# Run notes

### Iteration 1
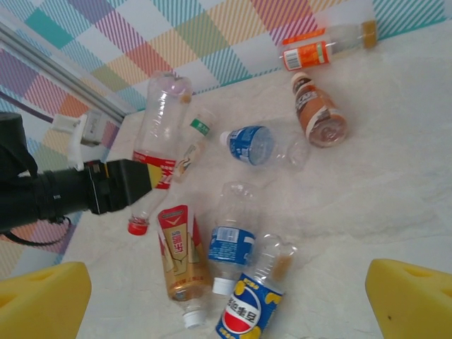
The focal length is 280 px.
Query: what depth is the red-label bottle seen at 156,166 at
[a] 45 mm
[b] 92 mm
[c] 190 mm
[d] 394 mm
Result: [d] 394 mm

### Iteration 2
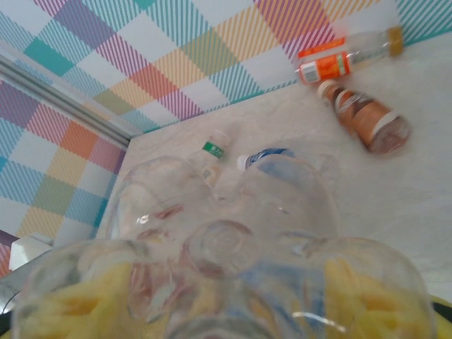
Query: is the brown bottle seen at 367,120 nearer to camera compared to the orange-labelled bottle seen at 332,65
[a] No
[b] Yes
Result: [b] Yes
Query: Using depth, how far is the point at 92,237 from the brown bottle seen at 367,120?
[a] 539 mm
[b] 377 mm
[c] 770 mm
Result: [c] 770 mm
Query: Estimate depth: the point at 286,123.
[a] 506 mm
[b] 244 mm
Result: [a] 506 mm

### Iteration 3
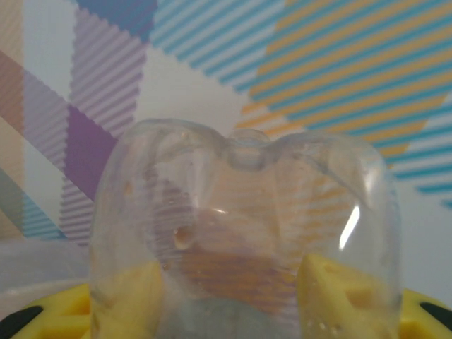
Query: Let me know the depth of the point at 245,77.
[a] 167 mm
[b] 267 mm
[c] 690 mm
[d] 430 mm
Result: [a] 167 mm
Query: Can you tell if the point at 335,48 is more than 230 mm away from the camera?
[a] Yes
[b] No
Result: [b] No
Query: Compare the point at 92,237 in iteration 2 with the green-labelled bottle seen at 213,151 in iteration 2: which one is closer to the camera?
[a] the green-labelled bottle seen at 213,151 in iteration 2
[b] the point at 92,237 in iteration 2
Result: [a] the green-labelled bottle seen at 213,151 in iteration 2

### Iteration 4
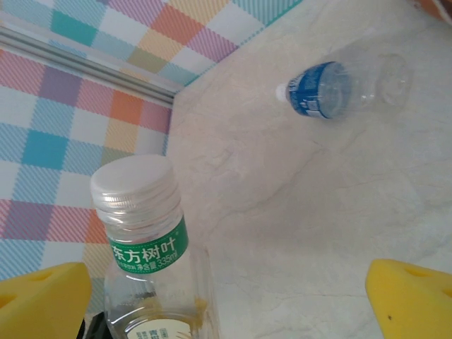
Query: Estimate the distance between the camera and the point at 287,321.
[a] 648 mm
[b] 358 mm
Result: [b] 358 mm
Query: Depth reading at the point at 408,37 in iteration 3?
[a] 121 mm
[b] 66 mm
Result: [a] 121 mm
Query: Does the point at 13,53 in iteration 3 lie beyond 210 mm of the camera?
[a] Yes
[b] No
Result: [a] Yes
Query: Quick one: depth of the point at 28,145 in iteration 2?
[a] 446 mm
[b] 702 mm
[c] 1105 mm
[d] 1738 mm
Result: [b] 702 mm
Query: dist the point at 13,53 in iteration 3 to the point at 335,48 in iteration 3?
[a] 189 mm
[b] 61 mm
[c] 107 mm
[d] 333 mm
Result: [d] 333 mm
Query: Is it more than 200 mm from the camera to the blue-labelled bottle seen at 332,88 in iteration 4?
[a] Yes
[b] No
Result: [a] Yes
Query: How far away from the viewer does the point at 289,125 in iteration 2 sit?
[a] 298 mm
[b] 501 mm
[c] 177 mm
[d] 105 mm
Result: [b] 501 mm
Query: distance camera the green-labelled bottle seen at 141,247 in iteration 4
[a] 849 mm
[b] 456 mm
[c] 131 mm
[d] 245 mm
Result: [c] 131 mm
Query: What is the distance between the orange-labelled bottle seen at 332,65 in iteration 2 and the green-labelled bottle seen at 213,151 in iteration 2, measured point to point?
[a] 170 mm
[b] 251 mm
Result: [b] 251 mm
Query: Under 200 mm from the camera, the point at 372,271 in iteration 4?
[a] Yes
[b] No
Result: [a] Yes
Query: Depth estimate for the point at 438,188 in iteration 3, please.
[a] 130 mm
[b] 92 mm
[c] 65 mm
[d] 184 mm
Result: [a] 130 mm
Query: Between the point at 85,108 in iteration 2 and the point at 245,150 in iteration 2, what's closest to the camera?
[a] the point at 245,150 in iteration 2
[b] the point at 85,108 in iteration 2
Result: [a] the point at 245,150 in iteration 2
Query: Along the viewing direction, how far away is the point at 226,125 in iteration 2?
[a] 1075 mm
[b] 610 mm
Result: [b] 610 mm
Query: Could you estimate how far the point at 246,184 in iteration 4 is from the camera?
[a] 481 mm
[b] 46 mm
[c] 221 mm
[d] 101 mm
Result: [a] 481 mm
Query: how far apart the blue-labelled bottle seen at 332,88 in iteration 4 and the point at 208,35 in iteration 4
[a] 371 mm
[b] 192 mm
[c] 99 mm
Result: [a] 371 mm
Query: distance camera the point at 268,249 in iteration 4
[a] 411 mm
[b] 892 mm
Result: [a] 411 mm
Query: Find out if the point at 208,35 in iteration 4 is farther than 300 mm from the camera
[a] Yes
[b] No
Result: [a] Yes
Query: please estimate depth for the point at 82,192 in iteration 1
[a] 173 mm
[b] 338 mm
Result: [b] 338 mm
